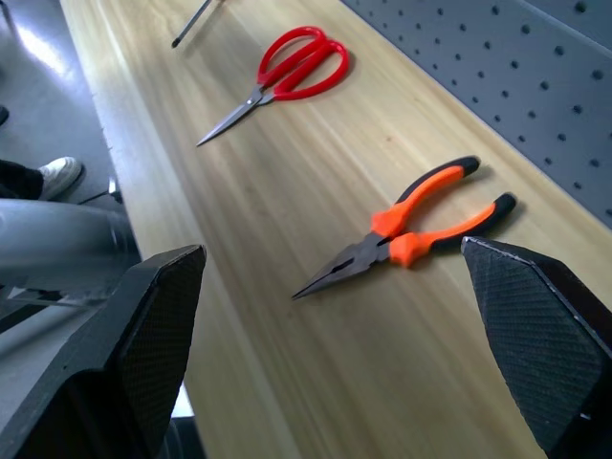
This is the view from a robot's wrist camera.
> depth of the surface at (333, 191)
292 mm
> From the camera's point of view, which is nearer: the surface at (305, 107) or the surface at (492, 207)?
the surface at (492, 207)
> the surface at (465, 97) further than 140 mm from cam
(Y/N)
Y
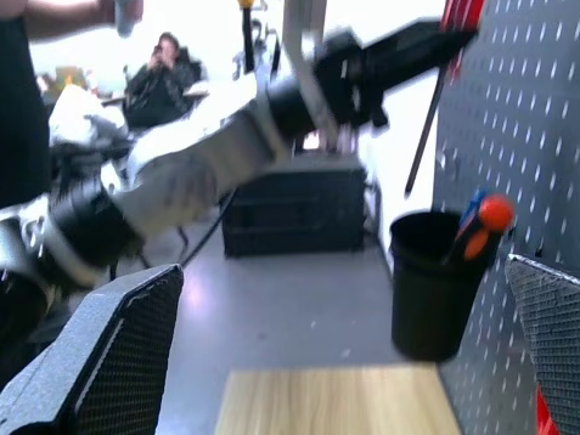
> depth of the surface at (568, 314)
81 mm
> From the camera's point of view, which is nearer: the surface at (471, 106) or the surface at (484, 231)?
the surface at (484, 231)
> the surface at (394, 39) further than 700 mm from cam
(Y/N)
N
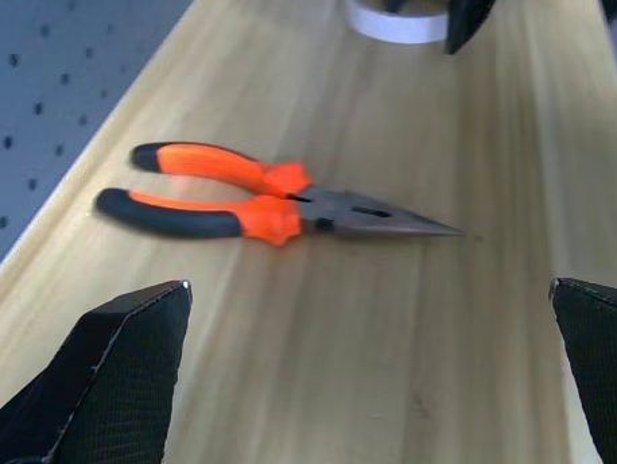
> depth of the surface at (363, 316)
208 mm
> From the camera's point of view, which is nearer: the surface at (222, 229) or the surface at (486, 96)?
the surface at (222, 229)
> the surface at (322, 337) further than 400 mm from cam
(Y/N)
N
